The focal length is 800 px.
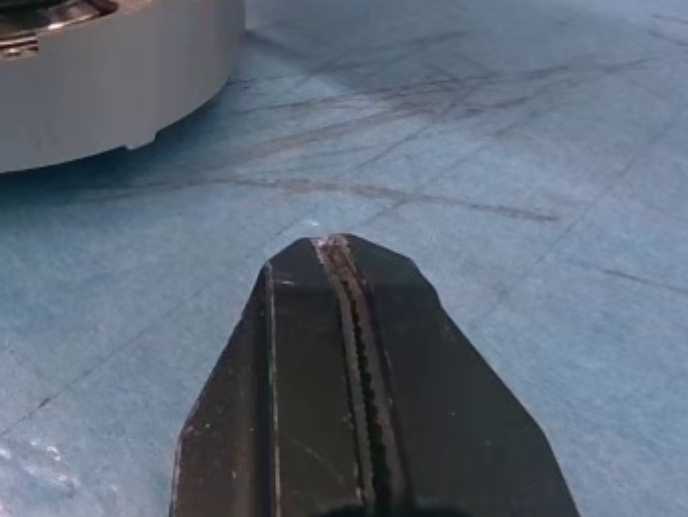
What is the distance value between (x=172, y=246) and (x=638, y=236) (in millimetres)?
76

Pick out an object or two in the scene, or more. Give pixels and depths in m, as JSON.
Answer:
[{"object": "motor housing", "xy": [7, 103], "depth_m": 0.121}]

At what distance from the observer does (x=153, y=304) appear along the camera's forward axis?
0.120 metres

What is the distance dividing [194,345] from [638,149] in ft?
0.303

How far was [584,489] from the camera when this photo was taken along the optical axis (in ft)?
0.340

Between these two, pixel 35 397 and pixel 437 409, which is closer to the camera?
pixel 437 409

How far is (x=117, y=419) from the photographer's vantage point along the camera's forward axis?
106mm

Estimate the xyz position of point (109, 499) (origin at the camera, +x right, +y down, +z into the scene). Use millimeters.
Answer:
(-29, 30, 98)

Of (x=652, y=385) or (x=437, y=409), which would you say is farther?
(x=652, y=385)

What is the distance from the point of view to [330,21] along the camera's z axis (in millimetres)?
189

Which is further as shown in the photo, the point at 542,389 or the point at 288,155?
the point at 288,155

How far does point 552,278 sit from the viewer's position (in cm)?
12.9

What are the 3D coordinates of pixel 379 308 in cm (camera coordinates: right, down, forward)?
(0.3, 0.5, 8.1)

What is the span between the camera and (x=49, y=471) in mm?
100

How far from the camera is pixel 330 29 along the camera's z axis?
18.7 centimetres

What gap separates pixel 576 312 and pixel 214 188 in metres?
0.063

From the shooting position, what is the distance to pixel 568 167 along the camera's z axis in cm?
15.0

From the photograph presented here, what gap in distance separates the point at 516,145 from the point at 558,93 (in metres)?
0.023
